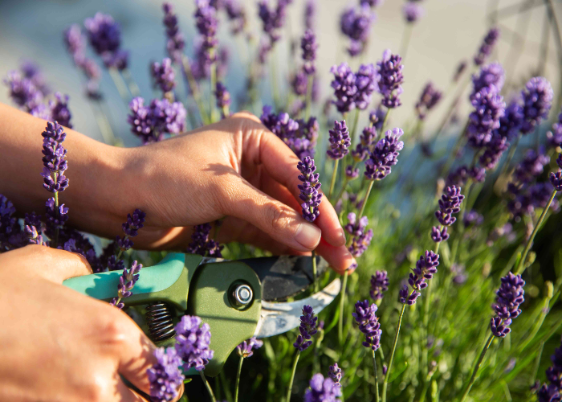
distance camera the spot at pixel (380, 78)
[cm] 30.6 cm
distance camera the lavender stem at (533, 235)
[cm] 27.2 cm
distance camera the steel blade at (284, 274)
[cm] 31.5 cm
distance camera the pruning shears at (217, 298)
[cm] 28.5 cm
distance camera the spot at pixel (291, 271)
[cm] 31.7 cm
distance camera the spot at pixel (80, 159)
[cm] 31.1 cm
